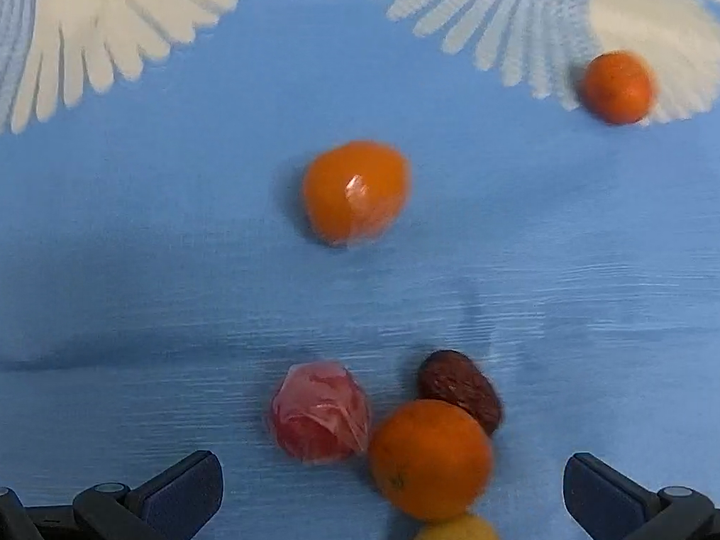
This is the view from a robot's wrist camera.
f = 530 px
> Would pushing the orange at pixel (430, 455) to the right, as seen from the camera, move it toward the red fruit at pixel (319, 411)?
no
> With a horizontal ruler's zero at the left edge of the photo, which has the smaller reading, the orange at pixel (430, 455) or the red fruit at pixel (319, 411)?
the red fruit
